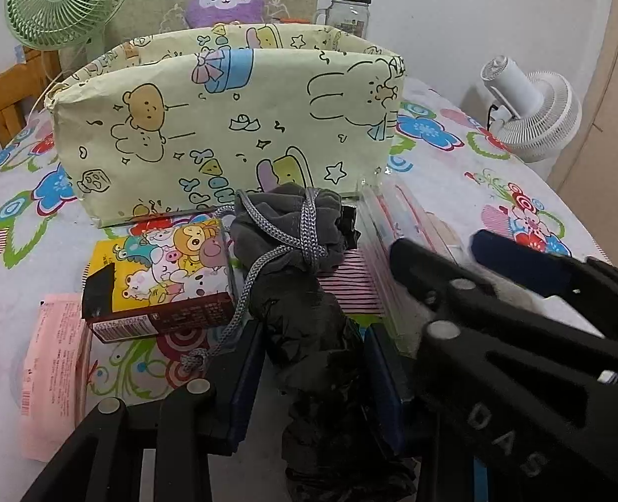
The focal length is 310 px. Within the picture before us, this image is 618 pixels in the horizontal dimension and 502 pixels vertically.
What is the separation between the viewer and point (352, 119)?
155 millimetres

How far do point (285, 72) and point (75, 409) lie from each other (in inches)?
7.17

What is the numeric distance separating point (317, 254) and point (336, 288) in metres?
0.029

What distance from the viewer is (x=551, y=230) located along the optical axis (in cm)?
21.0

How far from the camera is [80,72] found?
127 millimetres

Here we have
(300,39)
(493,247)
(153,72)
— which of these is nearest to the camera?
(153,72)

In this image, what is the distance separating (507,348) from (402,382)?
29mm

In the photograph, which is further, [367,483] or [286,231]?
[286,231]

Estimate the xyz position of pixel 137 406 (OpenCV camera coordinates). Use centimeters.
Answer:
(-4.7, 4.3, 6.7)

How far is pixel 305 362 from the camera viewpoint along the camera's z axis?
3.42 inches

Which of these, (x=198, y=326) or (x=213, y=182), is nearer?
(x=198, y=326)

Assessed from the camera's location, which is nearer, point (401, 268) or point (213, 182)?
point (401, 268)

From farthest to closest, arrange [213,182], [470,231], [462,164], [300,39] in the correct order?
[462,164] → [300,39] → [470,231] → [213,182]

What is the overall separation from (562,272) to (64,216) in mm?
308

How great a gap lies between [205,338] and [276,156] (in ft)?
0.333

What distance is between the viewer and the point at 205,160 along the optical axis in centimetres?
15.2

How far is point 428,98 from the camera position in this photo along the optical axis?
1.307 ft

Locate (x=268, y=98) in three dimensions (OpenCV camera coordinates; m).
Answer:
(-0.020, -0.074, 0.135)

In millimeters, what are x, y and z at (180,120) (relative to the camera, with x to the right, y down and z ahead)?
(-62, -63, 129)

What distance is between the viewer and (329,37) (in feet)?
0.733

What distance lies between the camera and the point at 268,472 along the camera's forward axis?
95 mm

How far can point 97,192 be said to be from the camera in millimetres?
148

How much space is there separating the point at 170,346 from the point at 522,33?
3.440ft
